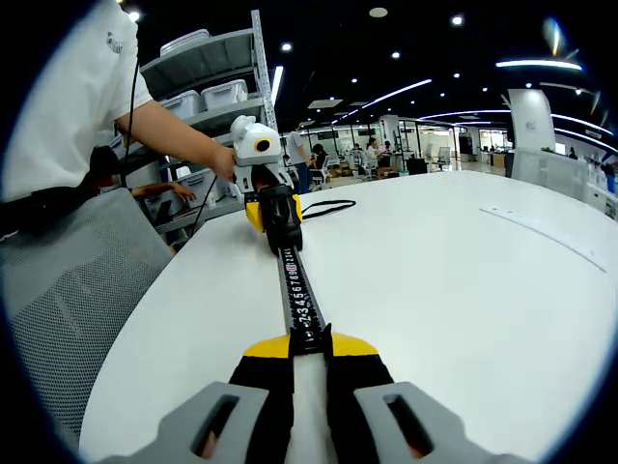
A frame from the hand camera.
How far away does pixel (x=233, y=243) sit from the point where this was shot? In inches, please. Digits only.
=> 13.4
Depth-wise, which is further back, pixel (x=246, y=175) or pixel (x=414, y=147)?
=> pixel (x=414, y=147)
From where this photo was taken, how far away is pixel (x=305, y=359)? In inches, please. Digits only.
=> 4.4
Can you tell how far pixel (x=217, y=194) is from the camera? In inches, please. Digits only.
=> 48.8
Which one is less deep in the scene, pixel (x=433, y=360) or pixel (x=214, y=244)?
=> pixel (x=433, y=360)
